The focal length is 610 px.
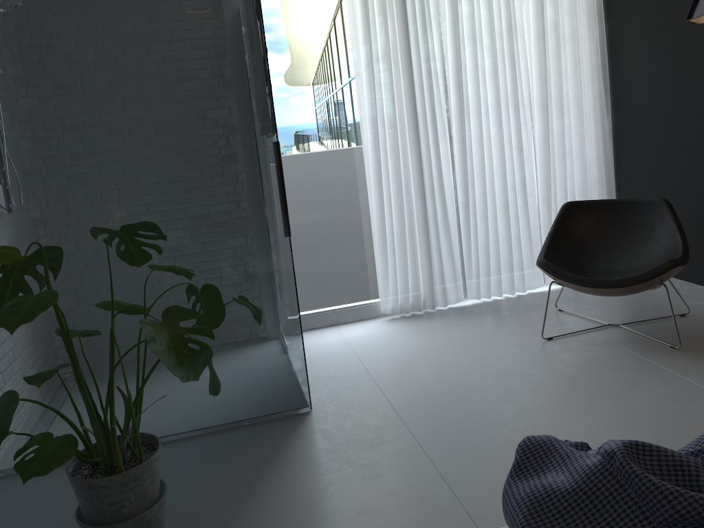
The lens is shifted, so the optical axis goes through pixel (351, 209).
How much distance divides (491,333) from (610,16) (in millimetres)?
2365

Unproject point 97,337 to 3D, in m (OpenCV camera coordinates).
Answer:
(-1.09, 0.55, 2.62)

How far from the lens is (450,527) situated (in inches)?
75.9

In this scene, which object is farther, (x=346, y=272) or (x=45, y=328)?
(x=346, y=272)

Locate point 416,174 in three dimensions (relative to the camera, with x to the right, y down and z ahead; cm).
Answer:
(43, -23, 406)

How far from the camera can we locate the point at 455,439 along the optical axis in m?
2.45

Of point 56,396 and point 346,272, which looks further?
point 346,272

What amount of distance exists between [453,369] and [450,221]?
127cm

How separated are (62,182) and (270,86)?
96cm

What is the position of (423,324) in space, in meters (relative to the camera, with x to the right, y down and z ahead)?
(0.46, 0.74, 3.92)

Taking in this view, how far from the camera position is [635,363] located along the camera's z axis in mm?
2974

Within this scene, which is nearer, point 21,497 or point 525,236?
point 21,497

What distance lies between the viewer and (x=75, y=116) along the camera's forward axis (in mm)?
2511

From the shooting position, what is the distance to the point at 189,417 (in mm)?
2739

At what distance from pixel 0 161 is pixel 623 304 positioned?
3.53 metres

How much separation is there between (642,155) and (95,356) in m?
3.54

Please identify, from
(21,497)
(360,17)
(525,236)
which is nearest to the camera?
(21,497)

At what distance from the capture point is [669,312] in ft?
11.9

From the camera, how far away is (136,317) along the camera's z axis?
8.68ft

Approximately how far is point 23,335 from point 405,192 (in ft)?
7.86

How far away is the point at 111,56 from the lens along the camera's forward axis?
2.52 meters

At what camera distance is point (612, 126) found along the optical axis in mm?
4344

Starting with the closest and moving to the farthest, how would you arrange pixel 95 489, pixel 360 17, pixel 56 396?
pixel 95 489 < pixel 56 396 < pixel 360 17
